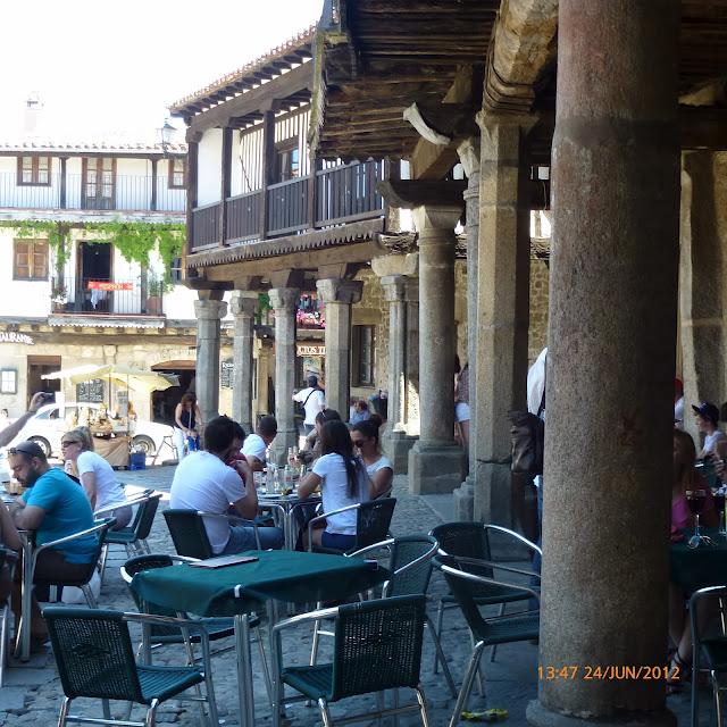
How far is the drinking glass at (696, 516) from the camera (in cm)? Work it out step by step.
Edges: (695, 490), (697, 547)
Actual size ≈ 25.3 cm
Size in the image = √((697 − 695)² + (547 − 490)²) = 57 px
Focal length ≈ 1160 px
Distance from the camera = focal length × actual size ÷ size in the image = 1160 × 25.3 ÷ 57 = 514.9 cm
